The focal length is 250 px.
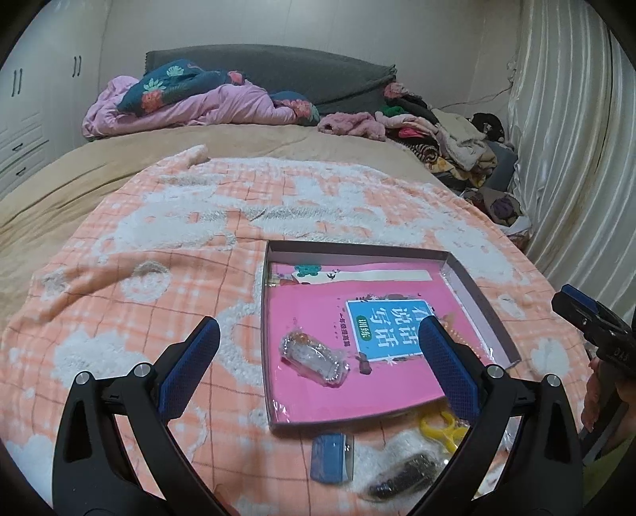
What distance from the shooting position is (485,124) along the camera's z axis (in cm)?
151.8

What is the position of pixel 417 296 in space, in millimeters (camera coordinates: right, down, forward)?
(144, 63, 326)

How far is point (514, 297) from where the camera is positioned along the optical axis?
36.0 centimetres

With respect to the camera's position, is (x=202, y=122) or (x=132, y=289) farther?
(x=202, y=122)

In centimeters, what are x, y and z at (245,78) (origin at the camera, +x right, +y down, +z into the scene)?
(-52.7, -126.9, 139.2)

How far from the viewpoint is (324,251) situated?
0.338m

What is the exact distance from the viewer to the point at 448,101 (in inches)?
69.23

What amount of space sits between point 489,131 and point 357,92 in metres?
1.180

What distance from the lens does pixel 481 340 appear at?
0.900ft

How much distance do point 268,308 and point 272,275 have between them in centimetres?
5.8

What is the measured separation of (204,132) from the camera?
0.975m

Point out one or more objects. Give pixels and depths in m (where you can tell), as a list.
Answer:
- small blue box [332,457]: 0.134 m
- shallow box [358,249]: 0.347 m
- beaded bracelet [314,357]
- blanket [139,246]
- curtain [576,159]

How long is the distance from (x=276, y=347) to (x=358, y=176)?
0.599 meters

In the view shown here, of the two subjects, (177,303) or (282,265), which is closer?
(177,303)

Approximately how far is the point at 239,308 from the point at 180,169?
18.62 inches

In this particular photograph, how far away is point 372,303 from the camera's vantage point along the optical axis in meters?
0.298

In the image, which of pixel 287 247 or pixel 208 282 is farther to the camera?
pixel 287 247

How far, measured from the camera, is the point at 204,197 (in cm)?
44.5
